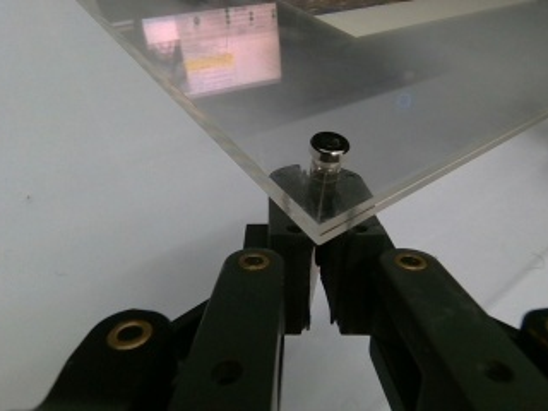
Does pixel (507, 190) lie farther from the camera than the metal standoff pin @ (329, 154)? Yes.
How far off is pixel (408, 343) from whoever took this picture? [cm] It's roughly 6.1 cm from the lens.
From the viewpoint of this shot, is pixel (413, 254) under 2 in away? No.
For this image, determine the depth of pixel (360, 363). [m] The camera is 0.123 m from pixel (360, 363).
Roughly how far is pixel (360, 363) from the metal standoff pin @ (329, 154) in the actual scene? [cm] Somewhere around 7.5 cm.
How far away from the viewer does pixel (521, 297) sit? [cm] Looks like 15.3 cm.
